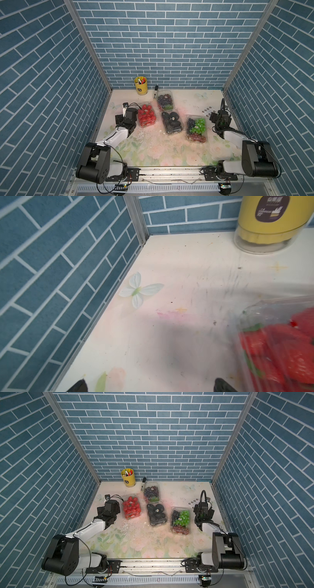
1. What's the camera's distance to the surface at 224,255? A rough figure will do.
31 cm
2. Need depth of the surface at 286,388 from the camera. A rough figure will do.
12 cm
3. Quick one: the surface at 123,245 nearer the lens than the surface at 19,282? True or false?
false
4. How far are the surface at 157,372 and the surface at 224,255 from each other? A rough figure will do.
28 cm
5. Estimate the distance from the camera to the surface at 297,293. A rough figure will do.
23 cm
